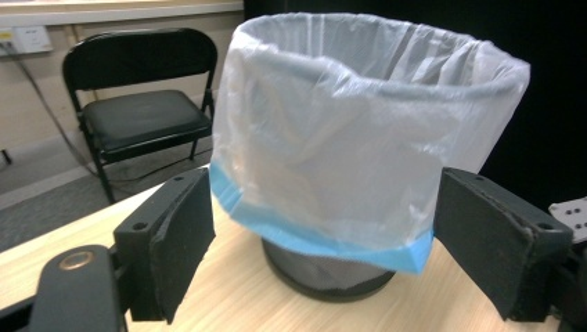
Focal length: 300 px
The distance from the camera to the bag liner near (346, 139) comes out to 18.7 centimetres.
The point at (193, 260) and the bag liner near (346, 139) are 12.7 centimetres apart.
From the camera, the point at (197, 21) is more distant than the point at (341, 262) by 122.4 centimetres.
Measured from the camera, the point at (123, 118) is 109.8 centimetres away.
